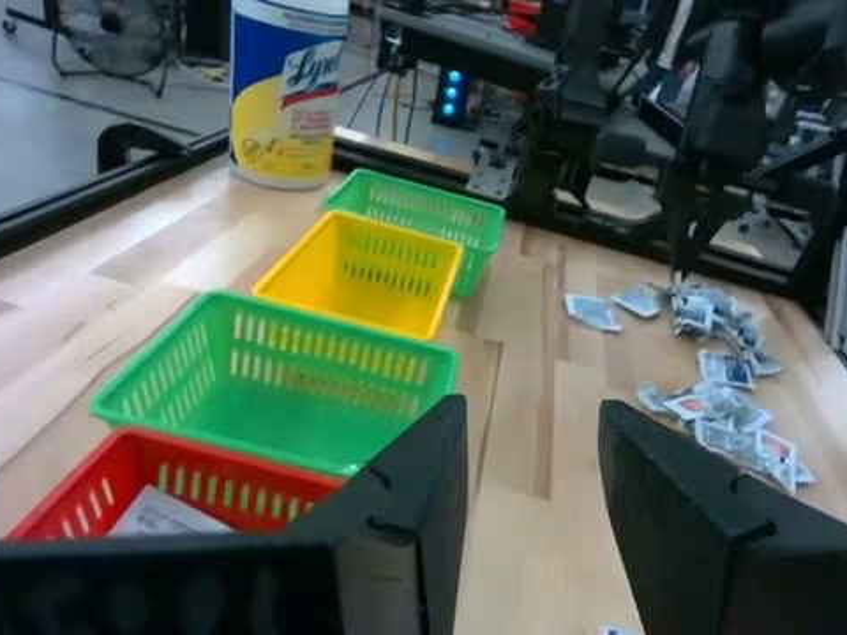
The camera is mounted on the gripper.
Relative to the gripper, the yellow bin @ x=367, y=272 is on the left.
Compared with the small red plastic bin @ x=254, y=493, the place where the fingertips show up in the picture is higher.
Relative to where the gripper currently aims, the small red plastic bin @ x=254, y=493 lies 11 cm to the left and 10 cm down.
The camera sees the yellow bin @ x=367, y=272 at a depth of 48 cm.
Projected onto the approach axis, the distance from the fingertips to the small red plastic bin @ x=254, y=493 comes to 11 cm.
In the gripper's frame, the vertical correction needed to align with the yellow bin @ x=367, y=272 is 7 cm down.
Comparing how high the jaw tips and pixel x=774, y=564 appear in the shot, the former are higher.
